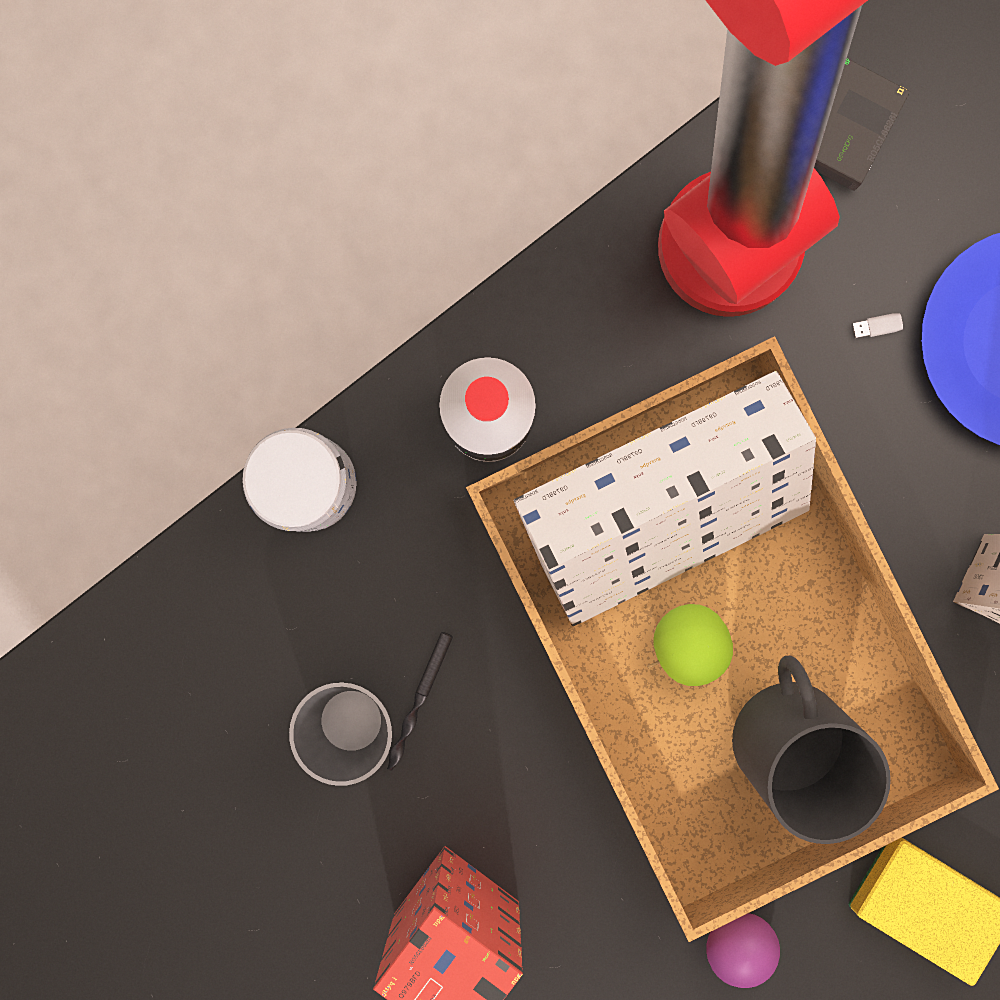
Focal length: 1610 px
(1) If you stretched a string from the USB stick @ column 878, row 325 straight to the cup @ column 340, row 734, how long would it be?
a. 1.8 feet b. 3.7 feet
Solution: a.
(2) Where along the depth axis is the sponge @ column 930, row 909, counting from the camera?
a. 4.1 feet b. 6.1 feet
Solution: a.
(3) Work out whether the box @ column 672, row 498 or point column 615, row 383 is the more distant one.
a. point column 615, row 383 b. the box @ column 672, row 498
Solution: a.
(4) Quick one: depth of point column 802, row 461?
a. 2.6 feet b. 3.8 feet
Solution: b.
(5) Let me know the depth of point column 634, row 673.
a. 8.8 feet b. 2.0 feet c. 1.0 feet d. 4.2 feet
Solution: d.
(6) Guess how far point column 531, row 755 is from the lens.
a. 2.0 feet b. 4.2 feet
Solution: b.
